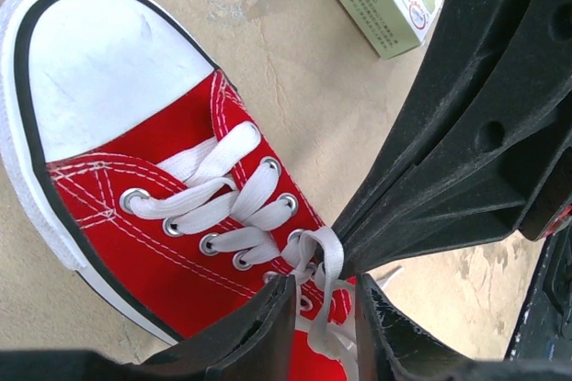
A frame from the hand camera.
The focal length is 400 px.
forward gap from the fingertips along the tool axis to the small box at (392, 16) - 18 centimetres
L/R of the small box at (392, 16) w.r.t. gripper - right
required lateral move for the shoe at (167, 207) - left
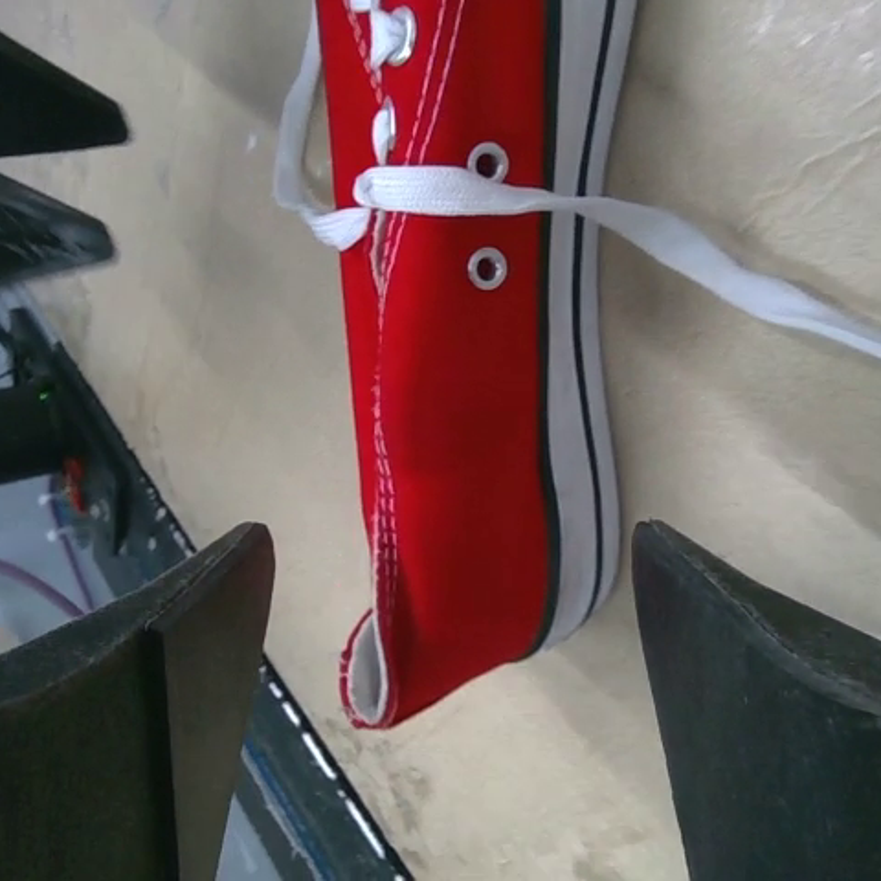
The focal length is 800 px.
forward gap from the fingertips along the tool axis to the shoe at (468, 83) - 6 centimetres
